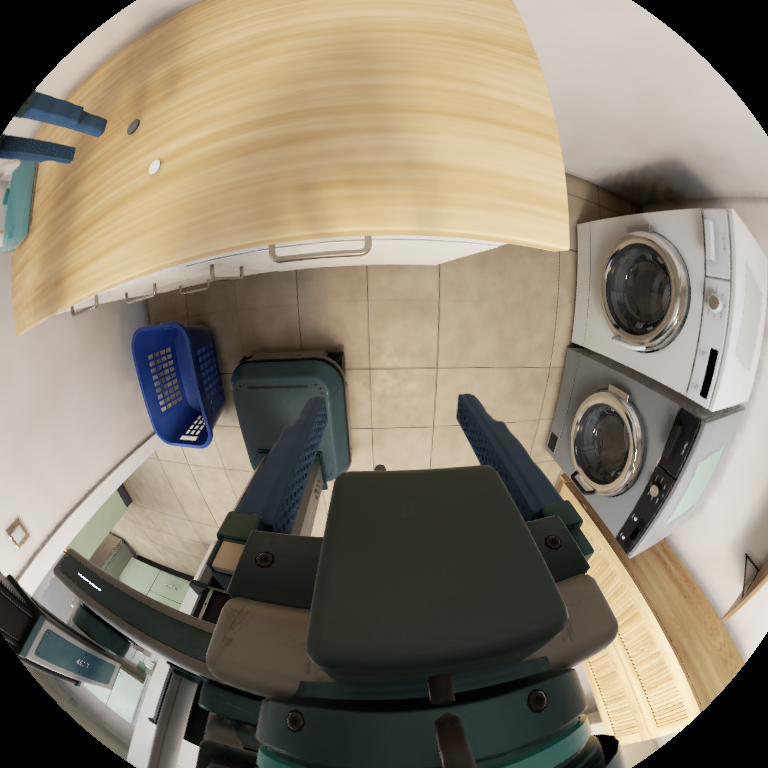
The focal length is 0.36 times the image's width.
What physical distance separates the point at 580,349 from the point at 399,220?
1.328m

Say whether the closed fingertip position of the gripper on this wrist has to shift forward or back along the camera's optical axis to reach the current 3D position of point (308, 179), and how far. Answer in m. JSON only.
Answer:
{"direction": "forward", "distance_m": 0.048}

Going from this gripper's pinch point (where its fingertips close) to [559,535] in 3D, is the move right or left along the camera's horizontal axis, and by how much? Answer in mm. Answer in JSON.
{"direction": "right", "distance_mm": 38}

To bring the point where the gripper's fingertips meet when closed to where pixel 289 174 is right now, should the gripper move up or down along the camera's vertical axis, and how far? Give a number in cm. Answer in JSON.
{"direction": "up", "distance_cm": 22.8}

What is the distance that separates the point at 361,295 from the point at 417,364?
385 mm

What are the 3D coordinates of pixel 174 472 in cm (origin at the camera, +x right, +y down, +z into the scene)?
(-143.6, 60.7, 143.9)

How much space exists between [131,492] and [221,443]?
1.449 metres

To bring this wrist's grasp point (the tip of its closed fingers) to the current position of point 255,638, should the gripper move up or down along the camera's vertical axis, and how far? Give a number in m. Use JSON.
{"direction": "down", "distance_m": 0.031}

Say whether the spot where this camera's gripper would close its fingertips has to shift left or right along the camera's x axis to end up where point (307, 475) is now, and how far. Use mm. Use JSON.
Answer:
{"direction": "left", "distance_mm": 39}

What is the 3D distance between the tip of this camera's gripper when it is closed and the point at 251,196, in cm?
26.0

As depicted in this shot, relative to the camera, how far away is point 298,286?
1.074 metres

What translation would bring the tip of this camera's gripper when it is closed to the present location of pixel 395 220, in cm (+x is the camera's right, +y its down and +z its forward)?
(0.6, -17.3, 6.7)

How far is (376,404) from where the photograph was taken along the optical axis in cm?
127.0

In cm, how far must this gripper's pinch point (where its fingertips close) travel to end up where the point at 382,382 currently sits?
106.4

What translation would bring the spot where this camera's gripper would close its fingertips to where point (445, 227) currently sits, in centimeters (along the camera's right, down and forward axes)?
(5.5, -16.9, 6.9)

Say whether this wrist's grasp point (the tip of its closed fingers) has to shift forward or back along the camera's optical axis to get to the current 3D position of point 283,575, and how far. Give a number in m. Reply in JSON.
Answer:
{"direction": "back", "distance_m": 0.122}

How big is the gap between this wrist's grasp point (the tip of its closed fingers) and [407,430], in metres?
1.178

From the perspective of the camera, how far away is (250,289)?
3.502 feet

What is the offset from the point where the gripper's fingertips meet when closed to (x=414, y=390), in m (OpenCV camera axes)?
(0.134, 0.015, 1.080)

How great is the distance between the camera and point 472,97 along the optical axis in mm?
175
